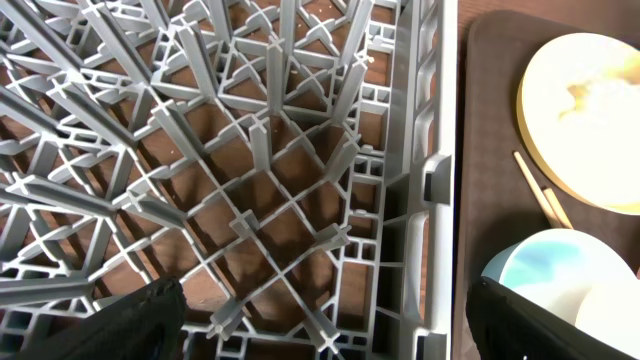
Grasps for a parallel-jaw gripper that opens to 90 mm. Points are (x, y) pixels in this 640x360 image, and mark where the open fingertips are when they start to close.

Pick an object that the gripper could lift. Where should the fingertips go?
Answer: [[236, 206], [259, 247]]

